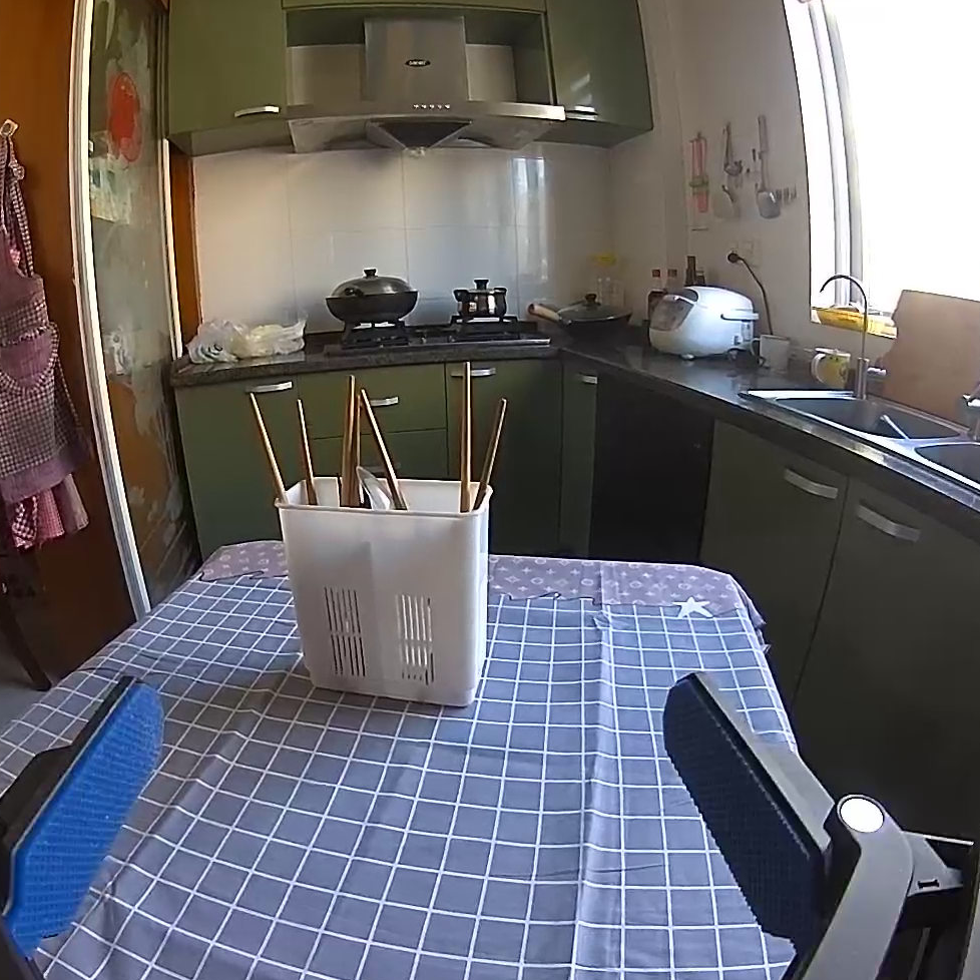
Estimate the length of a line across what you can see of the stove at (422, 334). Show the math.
Actual size ~ 71.2 cm
Opposite edges: (341, 336), (543, 333)
Size in the image = sqrt((543 - 341)**2 + (336 - 333)**2) = 202 px
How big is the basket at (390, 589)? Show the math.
Actual size ~ 14.1 cm
Opposite edges: (291, 587), (487, 594)
Size in the image = sqrt((487 - 291)**2 + (594 - 587)**2) = 196 px
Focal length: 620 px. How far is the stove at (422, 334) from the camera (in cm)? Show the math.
Distance = focal length * actual size / size in the image = 620 * 71.2 / 202 = 218.5 cm
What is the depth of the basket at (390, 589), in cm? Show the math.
Distance = focal length * actual size / size in the image = 620 * 14.1 / 196 = 44.6 cm
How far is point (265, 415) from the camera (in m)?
1.906
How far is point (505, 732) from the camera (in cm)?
41.4
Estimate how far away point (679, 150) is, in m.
1.794
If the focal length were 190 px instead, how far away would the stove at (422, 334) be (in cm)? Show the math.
Distance = focal length * actual size / size in the image = 190 * 71.2 / 202 = 67.0 cm
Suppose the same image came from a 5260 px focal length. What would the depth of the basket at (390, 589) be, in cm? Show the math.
Distance = focal length * actual size / size in the image = 5260 * 14.1 / 196 = 378.4 cm
